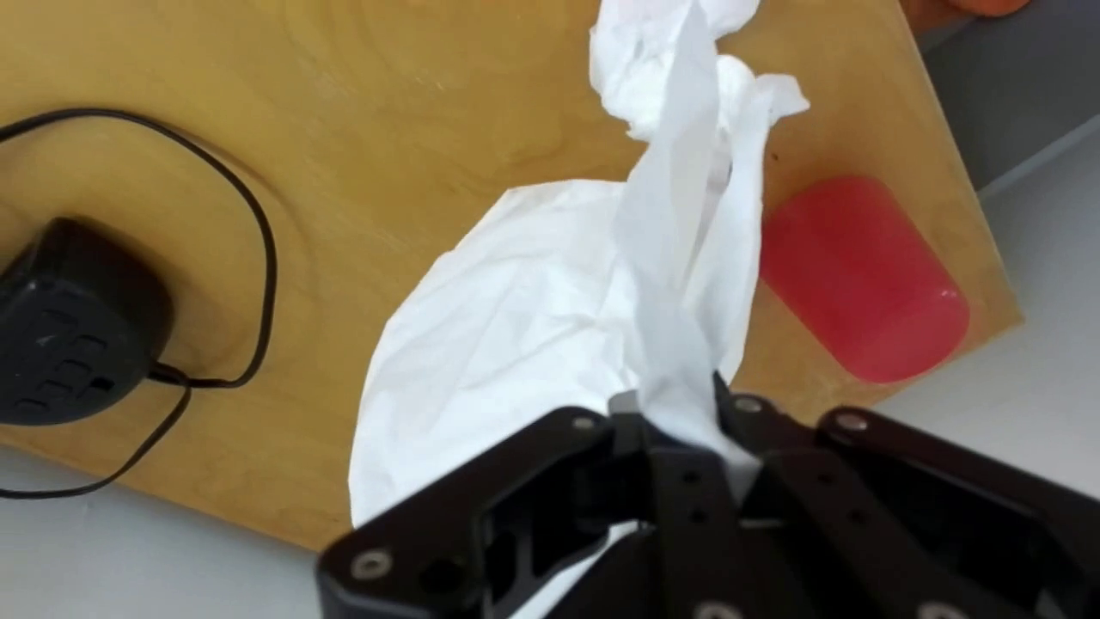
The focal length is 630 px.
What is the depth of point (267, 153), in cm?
26.3
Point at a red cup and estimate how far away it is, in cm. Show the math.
Position in the image: (864, 279)
Endpoints: (791, 198), (941, 362)
Apparent size = sqrt((941 - 791)^2 + (362 - 198)^2) = 222 px
True size: about 10.3 cm
Depth = focal length * true size / apparent size = 630 * 10.3 / 222 = 29.2 cm
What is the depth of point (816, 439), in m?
0.12
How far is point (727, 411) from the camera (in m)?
0.13
